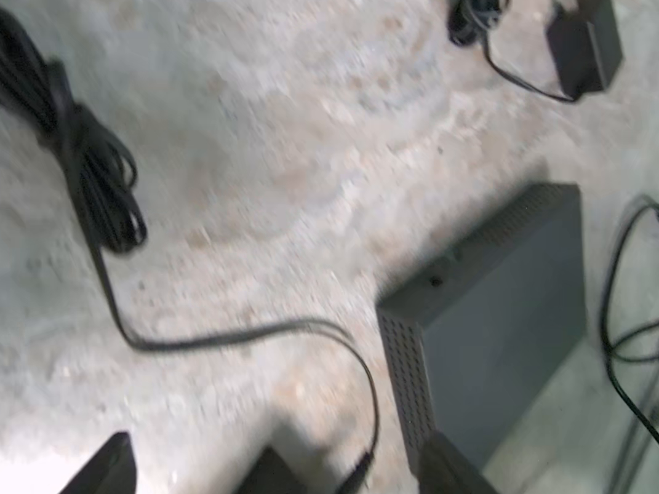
I need to move sideways to line up with the plug seen at (583, 27), and the move is 7.3 in right.
Moving straight along its axis, the tool tip reaches the level of the plug seen at (583, 27) after 8.0 in.
The end-effector-frame vertical offset from the gripper line to the plug seen at (583, 27) comes out to 2.8 in up.
